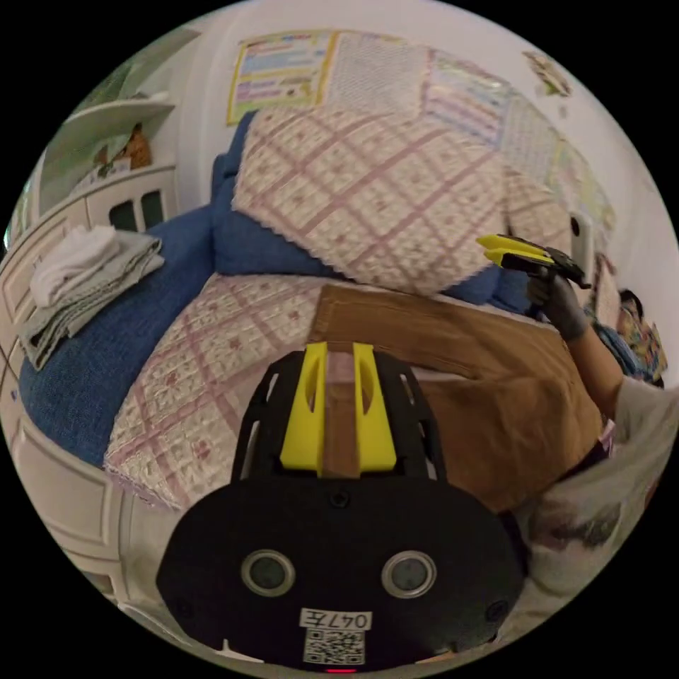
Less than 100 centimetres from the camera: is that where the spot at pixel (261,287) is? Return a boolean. True
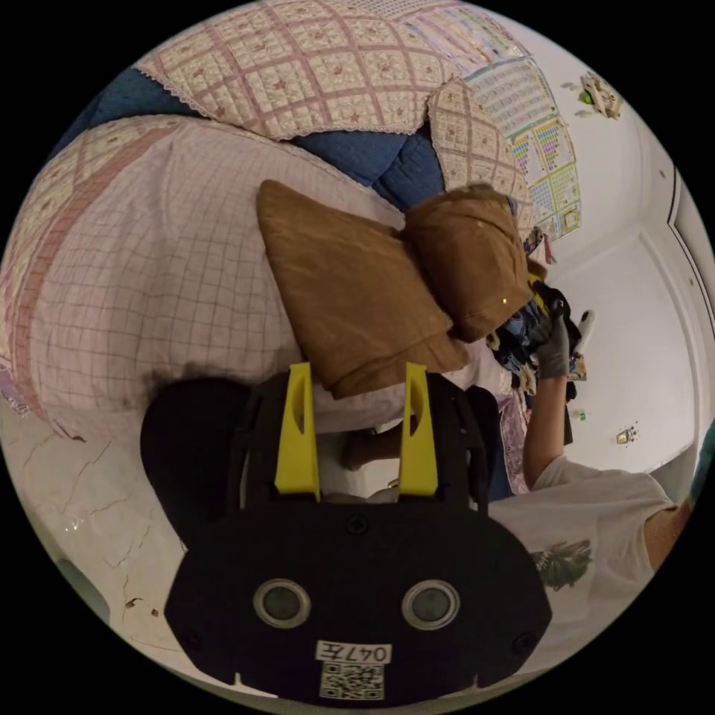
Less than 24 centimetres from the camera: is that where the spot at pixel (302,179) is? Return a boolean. False
